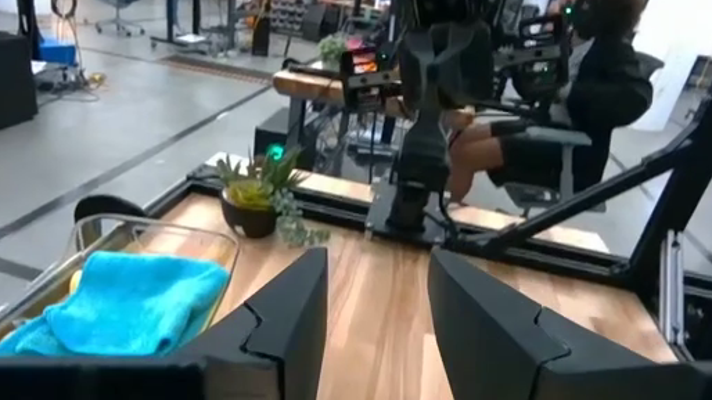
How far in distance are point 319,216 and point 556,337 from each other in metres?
0.690

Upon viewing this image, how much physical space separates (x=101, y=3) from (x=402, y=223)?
252.74 inches

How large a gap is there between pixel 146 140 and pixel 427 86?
3.232 meters

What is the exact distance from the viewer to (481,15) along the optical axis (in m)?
0.459

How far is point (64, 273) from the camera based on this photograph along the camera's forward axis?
51.7 centimetres

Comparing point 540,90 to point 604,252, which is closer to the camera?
point 540,90

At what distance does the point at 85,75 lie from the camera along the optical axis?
4.120 meters

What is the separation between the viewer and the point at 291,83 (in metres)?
1.744

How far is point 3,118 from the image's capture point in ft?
9.867

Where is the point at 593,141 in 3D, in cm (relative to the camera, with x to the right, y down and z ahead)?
(92.2, -22.6, 175.3)

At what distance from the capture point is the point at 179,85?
15.108ft

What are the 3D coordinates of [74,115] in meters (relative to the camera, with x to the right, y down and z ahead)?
(-2.223, -0.666, 3.446)

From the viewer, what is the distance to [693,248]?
2871 mm

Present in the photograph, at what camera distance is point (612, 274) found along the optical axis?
0.701 metres

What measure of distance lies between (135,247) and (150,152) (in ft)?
8.918

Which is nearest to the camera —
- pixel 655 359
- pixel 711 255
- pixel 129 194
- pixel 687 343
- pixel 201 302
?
pixel 201 302

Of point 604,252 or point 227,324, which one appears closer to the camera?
point 227,324

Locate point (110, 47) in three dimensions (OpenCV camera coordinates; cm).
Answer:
(-296.9, -183.9, 527.8)

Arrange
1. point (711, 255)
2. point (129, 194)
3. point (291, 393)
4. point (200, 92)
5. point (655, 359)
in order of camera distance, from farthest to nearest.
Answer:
1. point (200, 92)
2. point (711, 255)
3. point (129, 194)
4. point (655, 359)
5. point (291, 393)

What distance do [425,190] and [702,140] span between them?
14.48 inches

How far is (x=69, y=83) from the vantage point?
394.4cm

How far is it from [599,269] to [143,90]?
448.7 centimetres

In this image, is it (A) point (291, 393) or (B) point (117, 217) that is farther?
(B) point (117, 217)
